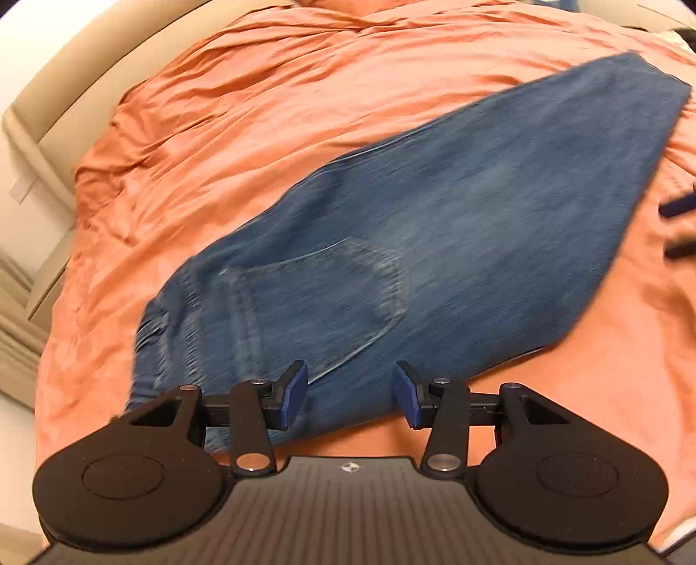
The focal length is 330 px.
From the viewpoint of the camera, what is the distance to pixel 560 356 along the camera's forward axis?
167mm

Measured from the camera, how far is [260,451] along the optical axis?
6.4 centimetres

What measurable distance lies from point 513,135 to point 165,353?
39.9cm

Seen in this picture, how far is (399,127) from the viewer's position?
0.35 metres

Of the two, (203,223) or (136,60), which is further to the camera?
(136,60)

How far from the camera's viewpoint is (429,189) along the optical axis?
0.913 ft

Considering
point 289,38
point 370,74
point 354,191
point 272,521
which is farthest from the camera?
point 289,38

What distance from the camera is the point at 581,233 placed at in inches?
7.69

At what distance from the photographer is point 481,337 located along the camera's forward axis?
0.608 feet

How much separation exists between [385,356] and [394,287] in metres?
0.05

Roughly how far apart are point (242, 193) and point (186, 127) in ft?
1.57

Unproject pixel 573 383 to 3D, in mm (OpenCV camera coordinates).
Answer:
(135, 56, 155)

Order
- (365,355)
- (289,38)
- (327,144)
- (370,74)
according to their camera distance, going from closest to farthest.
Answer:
(365,355), (327,144), (370,74), (289,38)

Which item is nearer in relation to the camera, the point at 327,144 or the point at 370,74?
the point at 327,144

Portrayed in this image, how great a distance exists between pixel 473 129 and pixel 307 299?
0.26 meters

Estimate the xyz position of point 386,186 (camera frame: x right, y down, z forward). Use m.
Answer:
(0.035, -0.100, 0.295)

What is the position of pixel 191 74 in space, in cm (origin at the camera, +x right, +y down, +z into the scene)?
(-43.0, -58.6, 65.0)

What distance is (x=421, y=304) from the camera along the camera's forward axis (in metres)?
0.21

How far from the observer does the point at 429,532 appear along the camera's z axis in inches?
1.61

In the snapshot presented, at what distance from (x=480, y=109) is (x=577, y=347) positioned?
304 mm

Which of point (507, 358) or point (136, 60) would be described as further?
point (136, 60)

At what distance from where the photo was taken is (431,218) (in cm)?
25.5

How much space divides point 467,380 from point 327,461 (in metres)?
0.14
